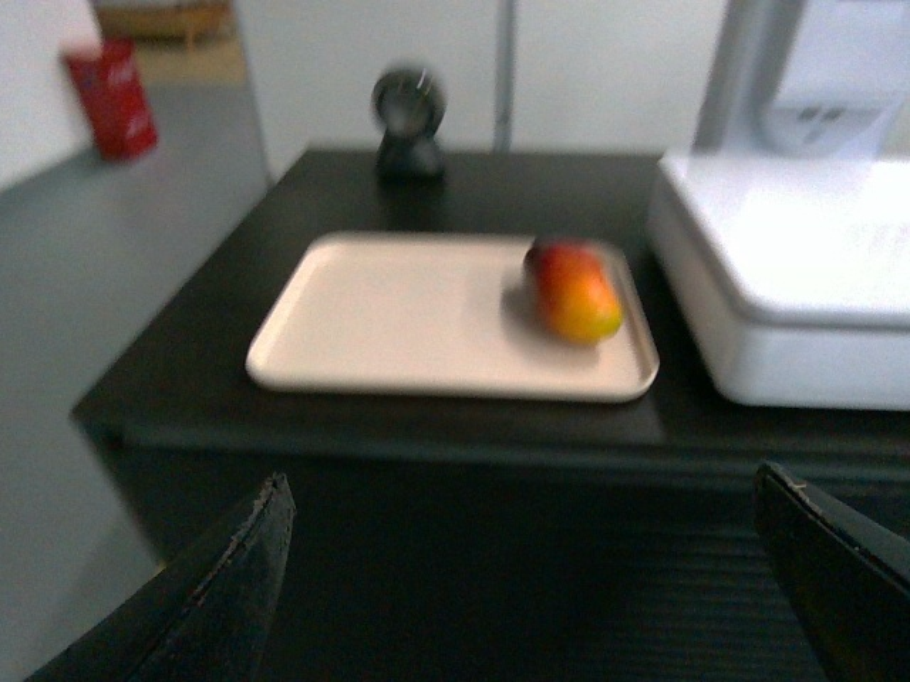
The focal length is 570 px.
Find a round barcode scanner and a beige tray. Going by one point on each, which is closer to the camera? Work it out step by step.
Round barcode scanner: pixel (408, 100), depth ≈ 70.3 cm
Beige tray: pixel (380, 313), depth ≈ 49.8 cm
Depths: 49.8 < 70.3
Closer to the camera: beige tray
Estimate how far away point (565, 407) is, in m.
0.40
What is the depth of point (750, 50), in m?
0.58
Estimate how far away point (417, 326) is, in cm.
48.1
